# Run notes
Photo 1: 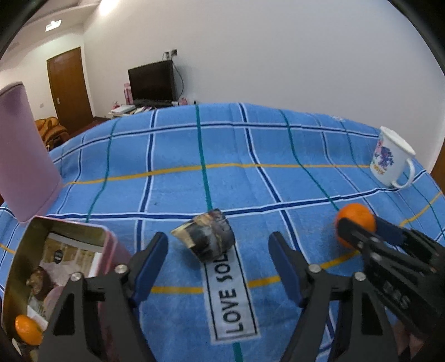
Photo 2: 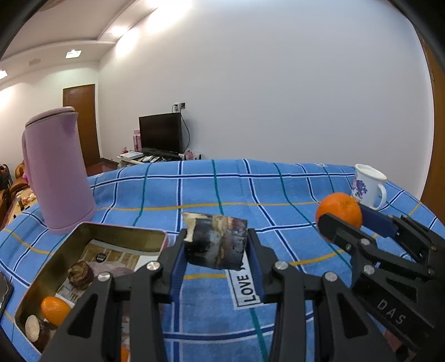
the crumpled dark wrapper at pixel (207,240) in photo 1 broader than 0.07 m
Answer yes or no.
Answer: No
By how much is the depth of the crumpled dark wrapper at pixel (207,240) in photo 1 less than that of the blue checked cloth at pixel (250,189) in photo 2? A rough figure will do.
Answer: 0.24 m
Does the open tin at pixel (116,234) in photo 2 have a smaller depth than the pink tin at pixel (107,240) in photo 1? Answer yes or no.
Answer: No
